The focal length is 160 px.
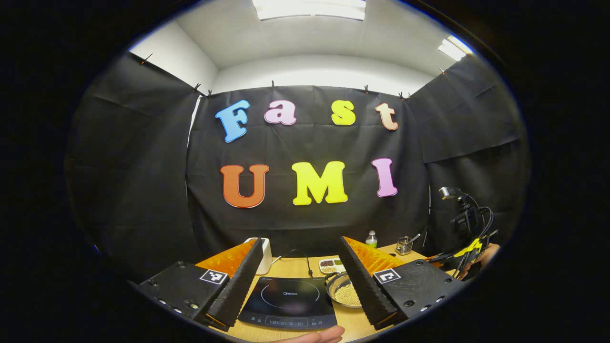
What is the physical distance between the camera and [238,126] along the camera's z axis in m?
0.973

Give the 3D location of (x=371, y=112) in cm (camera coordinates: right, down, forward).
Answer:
(53.5, -55.5, 104.2)

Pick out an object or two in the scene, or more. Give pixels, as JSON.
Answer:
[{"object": "pot", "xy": [344, 291]}]

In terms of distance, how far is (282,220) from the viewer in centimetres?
87.8

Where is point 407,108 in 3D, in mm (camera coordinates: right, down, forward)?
(922, -659, 1011)

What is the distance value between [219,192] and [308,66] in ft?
5.134

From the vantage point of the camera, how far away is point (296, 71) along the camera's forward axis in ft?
3.904

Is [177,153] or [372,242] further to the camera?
[177,153]

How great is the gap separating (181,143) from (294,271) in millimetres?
1144

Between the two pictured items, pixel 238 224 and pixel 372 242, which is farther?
pixel 238 224

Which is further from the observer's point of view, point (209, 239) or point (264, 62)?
point (264, 62)

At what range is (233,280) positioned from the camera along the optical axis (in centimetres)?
6.2

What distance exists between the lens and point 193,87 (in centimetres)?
85.3

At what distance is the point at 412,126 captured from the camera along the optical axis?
3.183ft

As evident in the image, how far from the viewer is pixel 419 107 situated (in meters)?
0.924

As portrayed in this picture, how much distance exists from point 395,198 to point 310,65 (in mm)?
1620

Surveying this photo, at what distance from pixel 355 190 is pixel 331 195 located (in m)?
0.163

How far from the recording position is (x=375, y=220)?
0.876 m
